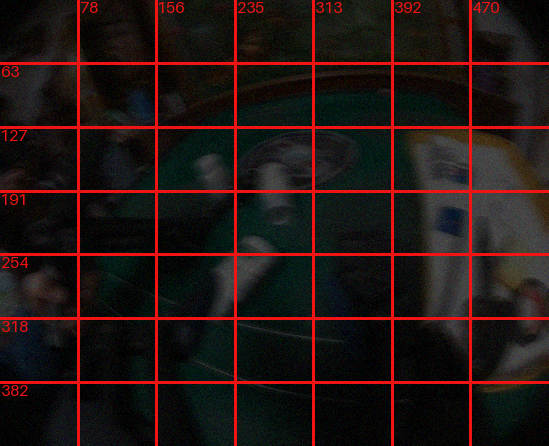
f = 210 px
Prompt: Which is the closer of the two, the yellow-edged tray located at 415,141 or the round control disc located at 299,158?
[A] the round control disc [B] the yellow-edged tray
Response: B

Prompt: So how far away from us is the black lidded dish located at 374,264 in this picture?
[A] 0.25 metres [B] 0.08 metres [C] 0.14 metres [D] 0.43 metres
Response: C

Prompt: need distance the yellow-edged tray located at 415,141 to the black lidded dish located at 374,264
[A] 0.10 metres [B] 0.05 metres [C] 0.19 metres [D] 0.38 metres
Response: C

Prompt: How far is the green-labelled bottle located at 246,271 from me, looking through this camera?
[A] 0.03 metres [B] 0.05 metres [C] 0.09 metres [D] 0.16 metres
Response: D

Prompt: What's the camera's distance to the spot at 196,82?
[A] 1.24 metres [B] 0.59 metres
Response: A

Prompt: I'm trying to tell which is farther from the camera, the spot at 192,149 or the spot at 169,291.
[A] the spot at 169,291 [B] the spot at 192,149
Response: B

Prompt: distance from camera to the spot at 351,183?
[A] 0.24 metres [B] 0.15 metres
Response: A

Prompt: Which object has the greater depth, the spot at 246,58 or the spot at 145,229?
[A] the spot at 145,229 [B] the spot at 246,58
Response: B

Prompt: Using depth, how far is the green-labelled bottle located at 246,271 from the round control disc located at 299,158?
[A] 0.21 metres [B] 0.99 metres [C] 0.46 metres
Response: A

